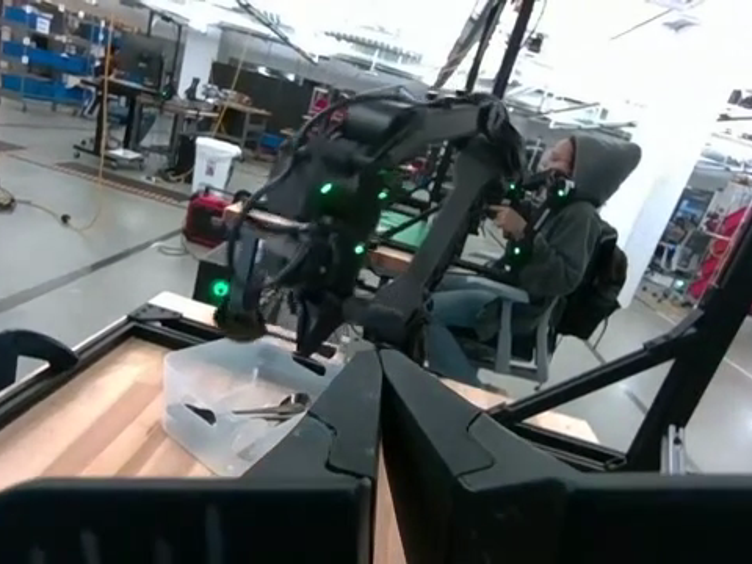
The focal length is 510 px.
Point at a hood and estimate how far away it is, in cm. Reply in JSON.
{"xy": [607, 157], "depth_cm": 171.4}
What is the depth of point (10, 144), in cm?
515.0
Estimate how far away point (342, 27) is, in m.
4.885
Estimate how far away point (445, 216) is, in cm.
67.0
